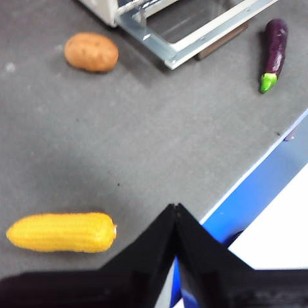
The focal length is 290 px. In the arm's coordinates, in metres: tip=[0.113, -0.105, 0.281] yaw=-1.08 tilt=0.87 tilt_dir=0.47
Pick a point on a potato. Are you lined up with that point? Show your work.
Potato: pixel (91, 52)
Spot straight below the gripper: (171, 288)
Offset right in the picture ≈ -0.130 m
Offset up in the picture ≈ 0.349 m
Picture right, in the arm's axes = (cos(yaw), sin(yaw)) = (cos(-1.08), sin(-1.08)) = (0.471, -0.882)
Picture up, in the arm's axes = (-sin(yaw), cos(yaw)) = (0.882, 0.471)
Move = offset right × picture right + offset up × picture up = -0.130 × (0.471, -0.882) + 0.349 × (0.882, 0.471) = (0.247, 0.279) m
Target = tip + move = (0.113, -0.105) + (0.247, 0.279) = (0.360, 0.174) m
Length of the move = √(0.247² + 0.279²) = 0.373 m
Lined up (within 0.02 m)? 0.373 ≥ 0.02, so no
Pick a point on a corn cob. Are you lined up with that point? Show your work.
Corn cob: pixel (62, 231)
Spot straight below the gripper: (171, 288)
Offset right in the picture ≈ -0.130 m
Offset up in the picture ≈ 0.058 m
Picture right, in the arm's axes = (cos(yaw), sin(yaw)) = (cos(-1.08), sin(-1.08)) = (0.471, -0.882)
Picture up, in the arm's axes = (-sin(yaw), cos(yaw)) = (0.882, 0.471)
Move = offset right × picture right + offset up × picture up = -0.130 × (0.471, -0.882) + 0.058 × (0.882, 0.471) = (-0.010, 0.142) m
Target = tip + move = (0.113, -0.105) + (-0.010, 0.142) = (0.103, 0.037) m
Length of the move = √((-0.010)² + 0.142²) = 0.142 m
Lined up (within 0.02 m)? 0.142 ≥ 0.02, so no
